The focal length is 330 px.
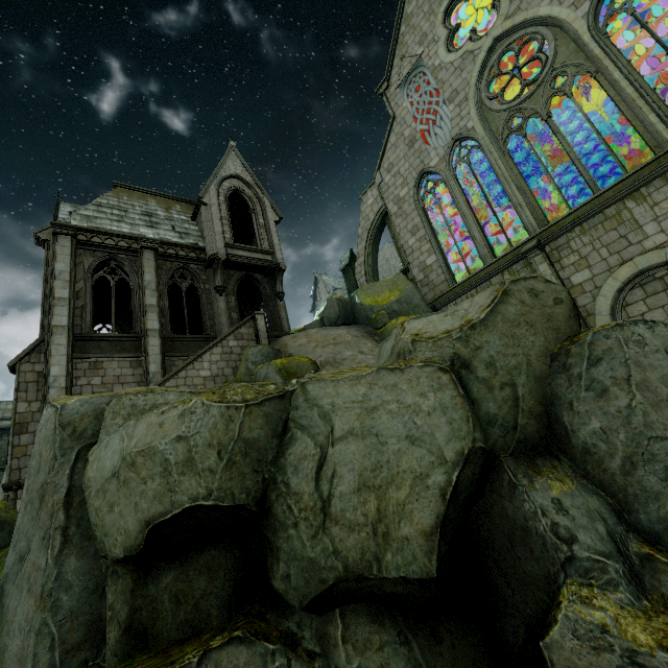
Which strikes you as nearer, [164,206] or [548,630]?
[548,630]

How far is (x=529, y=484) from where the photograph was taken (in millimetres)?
3031

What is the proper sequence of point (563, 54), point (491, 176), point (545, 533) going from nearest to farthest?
point (545, 533) < point (563, 54) < point (491, 176)

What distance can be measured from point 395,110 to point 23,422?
23.5 m

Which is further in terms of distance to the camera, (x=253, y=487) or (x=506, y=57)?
(x=506, y=57)

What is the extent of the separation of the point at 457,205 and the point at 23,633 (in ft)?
61.3

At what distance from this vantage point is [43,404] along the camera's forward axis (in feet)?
40.0

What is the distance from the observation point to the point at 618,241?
445 inches

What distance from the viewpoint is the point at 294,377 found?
11.5 m

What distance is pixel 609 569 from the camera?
247 centimetres

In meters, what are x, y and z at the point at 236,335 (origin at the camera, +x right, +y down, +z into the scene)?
(-4.52, 0.07, 15.46)

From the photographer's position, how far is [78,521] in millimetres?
4523

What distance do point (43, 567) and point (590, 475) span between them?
20.7ft

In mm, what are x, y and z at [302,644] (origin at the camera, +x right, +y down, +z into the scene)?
(-277, 2706, 2910)

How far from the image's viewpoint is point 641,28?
1579 cm

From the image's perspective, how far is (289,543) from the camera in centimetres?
299

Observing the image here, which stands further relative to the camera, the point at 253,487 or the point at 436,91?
the point at 436,91

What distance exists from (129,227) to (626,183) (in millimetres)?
21530

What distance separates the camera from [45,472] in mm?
5262

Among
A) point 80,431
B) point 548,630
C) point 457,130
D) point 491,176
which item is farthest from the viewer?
point 491,176

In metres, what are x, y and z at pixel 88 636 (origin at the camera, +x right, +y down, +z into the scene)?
(-2.99, 3.67, 4.06)

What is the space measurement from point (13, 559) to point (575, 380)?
26.8 feet

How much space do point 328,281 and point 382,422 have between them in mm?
59237
